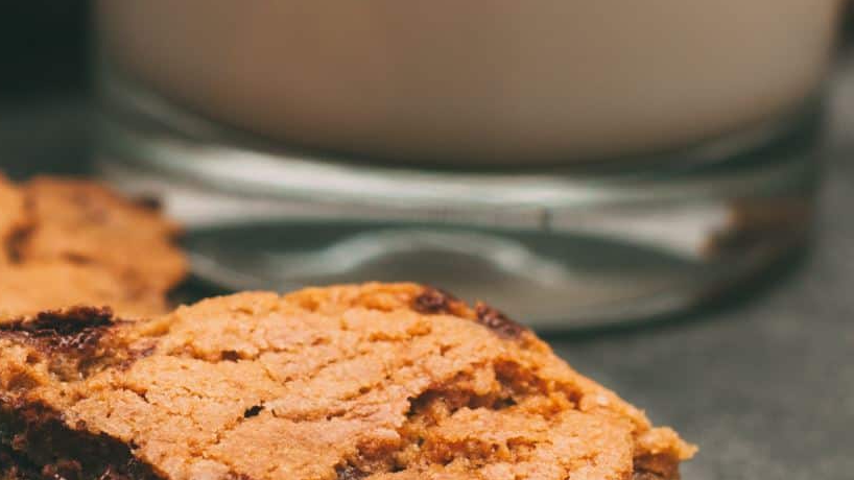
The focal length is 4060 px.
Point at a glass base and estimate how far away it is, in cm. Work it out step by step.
Pixel: (480, 214)
Endpoints: (95, 163), (807, 233)
Apparent span = √((807 - 95)² + (233 - 163)²) = 715 px
Actual span ≈ 7.3 cm
Depth = focal length · actual span / apparent span = 4060 · 7.3 / 715 = 41.5 cm
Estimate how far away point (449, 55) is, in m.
0.403
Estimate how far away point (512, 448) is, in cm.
35.5
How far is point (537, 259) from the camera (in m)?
0.409
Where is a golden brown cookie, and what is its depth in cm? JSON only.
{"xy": [307, 473], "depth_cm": 34.9}
